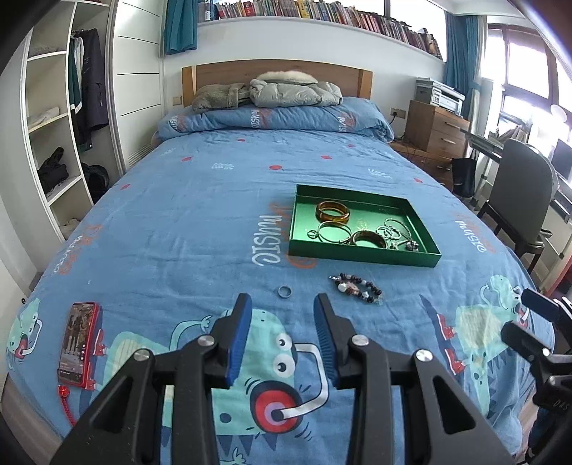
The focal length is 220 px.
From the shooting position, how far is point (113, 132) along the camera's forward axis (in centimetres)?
94.2

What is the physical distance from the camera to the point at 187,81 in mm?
1311

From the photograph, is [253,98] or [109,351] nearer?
[109,351]

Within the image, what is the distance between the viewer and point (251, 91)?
110.5cm

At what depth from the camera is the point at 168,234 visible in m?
0.417

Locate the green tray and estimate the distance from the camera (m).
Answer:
(361, 255), 0.362 m

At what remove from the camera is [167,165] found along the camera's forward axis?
0.748 m

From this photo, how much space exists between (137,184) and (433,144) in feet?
6.743

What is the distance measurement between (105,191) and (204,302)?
1.402 m

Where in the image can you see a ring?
(285, 292)

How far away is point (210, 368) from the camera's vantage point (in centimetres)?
6.7

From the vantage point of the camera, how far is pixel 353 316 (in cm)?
29.2

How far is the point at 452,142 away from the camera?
4.487ft

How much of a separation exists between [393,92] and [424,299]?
6.591 ft

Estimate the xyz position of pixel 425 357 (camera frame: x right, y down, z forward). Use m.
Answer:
(0.055, 0.044, 0.062)

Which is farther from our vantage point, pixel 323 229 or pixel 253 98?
pixel 253 98

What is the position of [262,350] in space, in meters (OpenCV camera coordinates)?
(-0.026, 0.138, 0.253)

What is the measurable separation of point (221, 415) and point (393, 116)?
226.8 cm

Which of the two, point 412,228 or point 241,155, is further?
point 241,155
